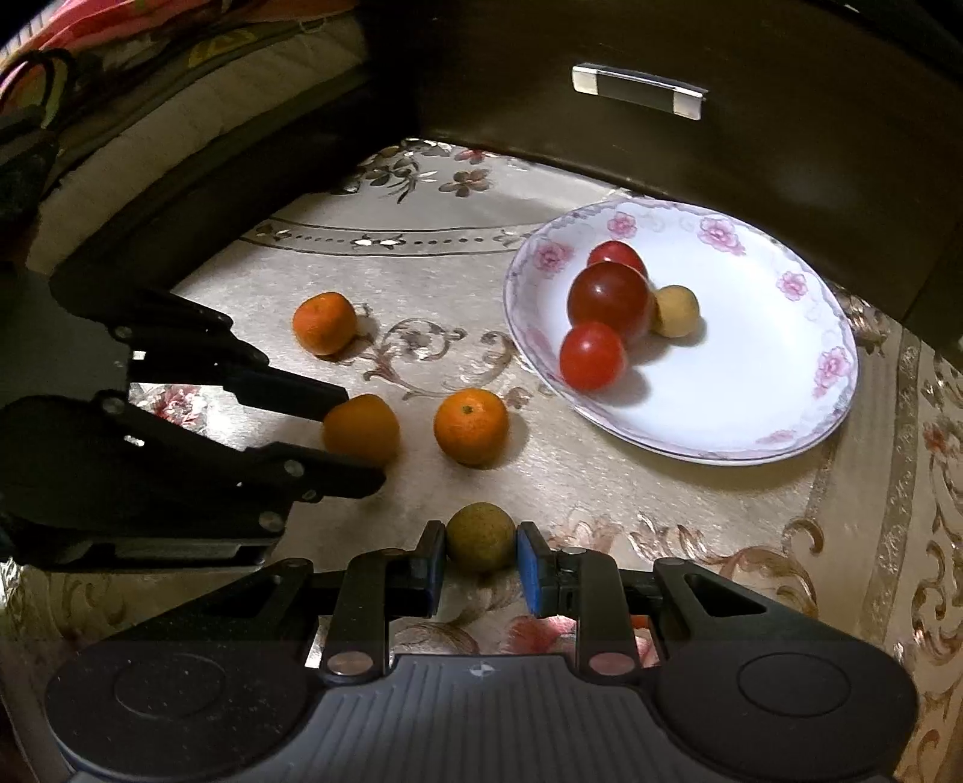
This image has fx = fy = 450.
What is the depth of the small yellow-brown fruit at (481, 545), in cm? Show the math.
Real span ~ 2.5 cm
Edges: (481, 502), (481, 576)
Span in pixels = 576 - 502 = 74 px
Distance = focal length * real span / span in pixels = 450 * 2.5 / 74 = 15.2 cm
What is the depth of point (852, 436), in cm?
17.2
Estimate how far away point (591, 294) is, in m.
0.18
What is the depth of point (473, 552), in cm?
14.0
